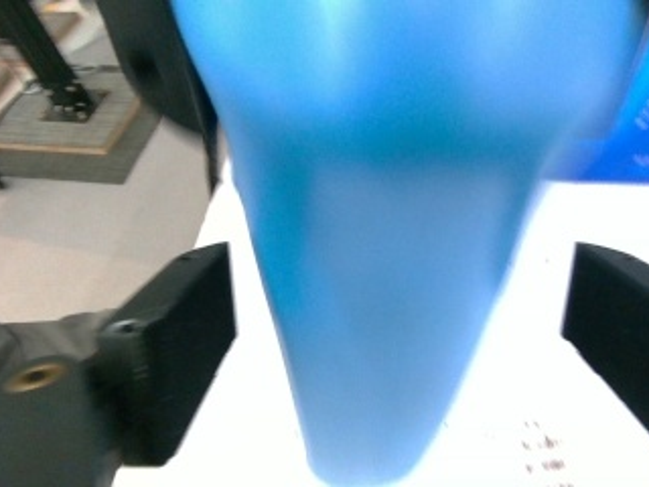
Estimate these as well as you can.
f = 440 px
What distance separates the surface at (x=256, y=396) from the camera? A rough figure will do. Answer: The surface at (x=256, y=396) sits about 0.27m away.
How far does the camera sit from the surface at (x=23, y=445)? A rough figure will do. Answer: The camera is 0.05m from the surface at (x=23, y=445).
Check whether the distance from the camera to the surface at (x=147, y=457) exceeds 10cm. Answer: Nope
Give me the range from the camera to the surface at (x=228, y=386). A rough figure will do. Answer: I'd say 0.27m.
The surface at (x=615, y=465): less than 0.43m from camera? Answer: Yep
